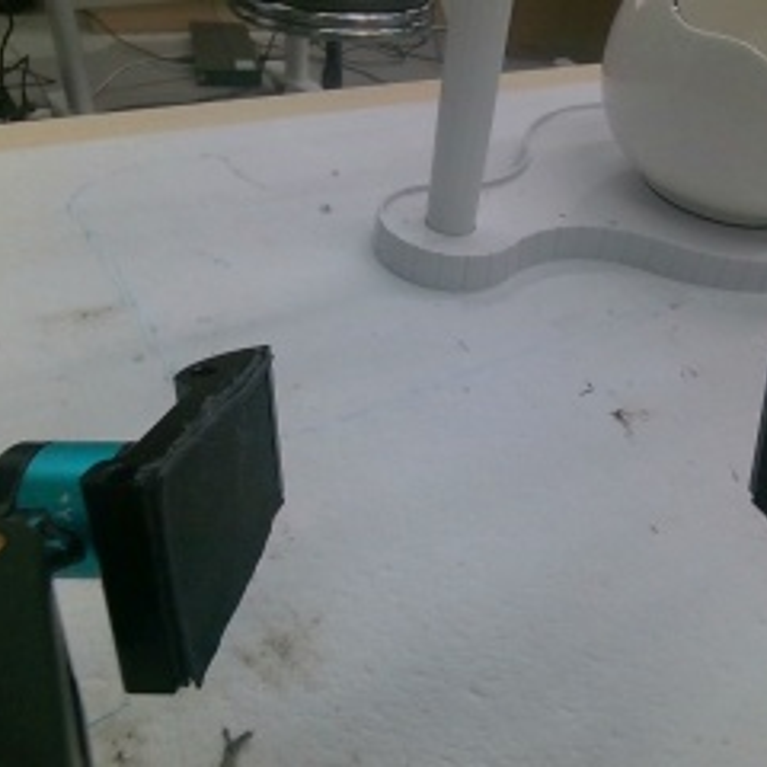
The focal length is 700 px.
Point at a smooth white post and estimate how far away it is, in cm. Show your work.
Location: (468, 87)
Edge pixels: (439, 114), (489, 119)
Size in pixels = √((489 - 439)² + (119 - 114)²) = 50 px
Real size ≈ 1.8 cm
Distance from the camera = focal length × real size / size in pixels = 700 × 1.8 / 50 = 25.2 cm
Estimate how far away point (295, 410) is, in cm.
20.9
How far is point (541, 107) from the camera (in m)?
0.41
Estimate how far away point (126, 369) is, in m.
0.21
